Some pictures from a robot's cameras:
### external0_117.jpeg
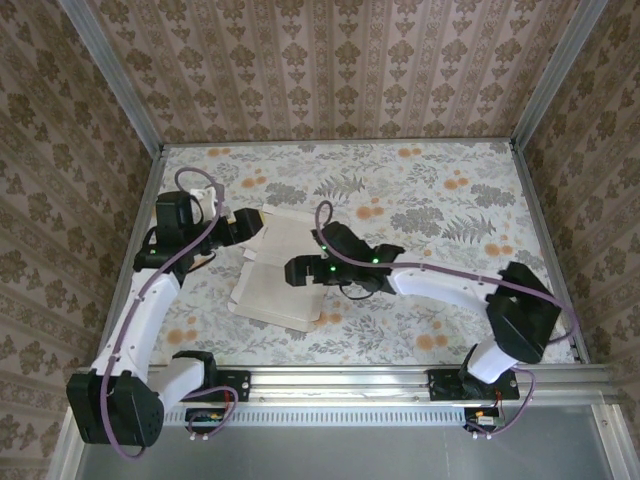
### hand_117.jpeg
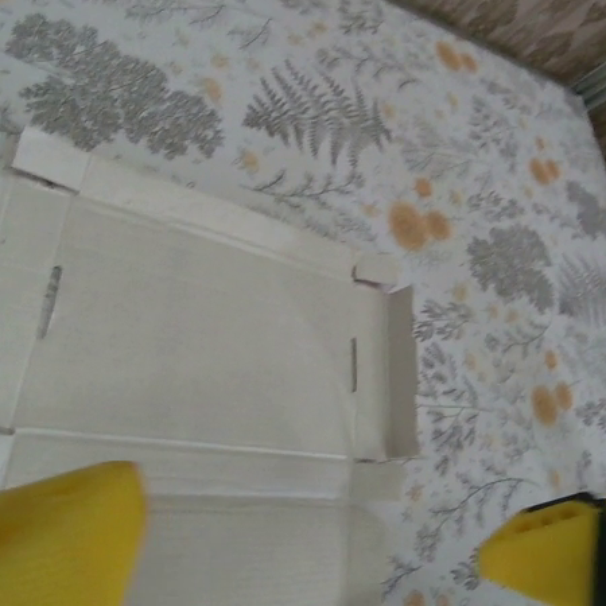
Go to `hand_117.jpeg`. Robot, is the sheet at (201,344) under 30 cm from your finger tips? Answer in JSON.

{"estimate": true}

